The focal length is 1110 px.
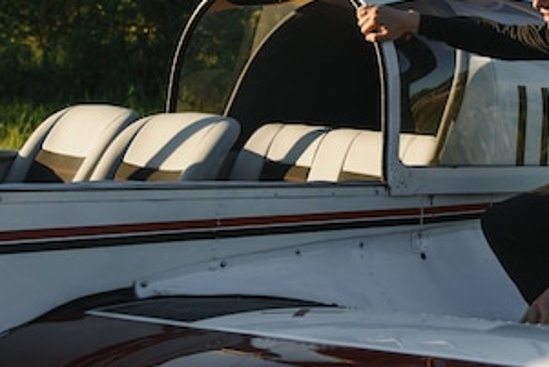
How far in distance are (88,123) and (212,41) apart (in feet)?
3.54

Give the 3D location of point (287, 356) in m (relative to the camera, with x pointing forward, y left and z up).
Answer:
(2.76, -0.03, -0.43)

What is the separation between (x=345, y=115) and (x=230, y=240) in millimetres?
1669

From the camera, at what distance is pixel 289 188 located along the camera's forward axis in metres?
3.84

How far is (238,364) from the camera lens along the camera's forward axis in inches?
107

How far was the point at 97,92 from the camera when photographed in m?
8.13

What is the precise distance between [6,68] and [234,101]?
106cm

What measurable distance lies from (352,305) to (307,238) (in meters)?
0.29

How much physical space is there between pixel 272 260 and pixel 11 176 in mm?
1264

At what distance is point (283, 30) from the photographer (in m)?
5.19

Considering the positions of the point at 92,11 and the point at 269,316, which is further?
the point at 92,11

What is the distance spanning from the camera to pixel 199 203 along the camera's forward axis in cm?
362

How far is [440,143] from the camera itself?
429cm

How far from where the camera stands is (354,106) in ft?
17.2

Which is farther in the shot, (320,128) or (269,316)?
(320,128)

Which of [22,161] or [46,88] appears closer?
[22,161]

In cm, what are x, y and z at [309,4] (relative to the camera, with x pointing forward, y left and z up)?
(510, -16, 83)

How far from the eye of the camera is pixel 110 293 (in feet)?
11.3

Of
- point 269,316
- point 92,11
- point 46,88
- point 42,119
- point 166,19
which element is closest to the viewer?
point 269,316

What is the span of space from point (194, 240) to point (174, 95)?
1904mm

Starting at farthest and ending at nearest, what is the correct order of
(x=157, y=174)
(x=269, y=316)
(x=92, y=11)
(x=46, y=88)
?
(x=92, y=11) → (x=46, y=88) → (x=157, y=174) → (x=269, y=316)

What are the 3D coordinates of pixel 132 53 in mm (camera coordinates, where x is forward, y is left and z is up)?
(11782, 1507, 1374)

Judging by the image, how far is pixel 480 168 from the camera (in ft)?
14.4
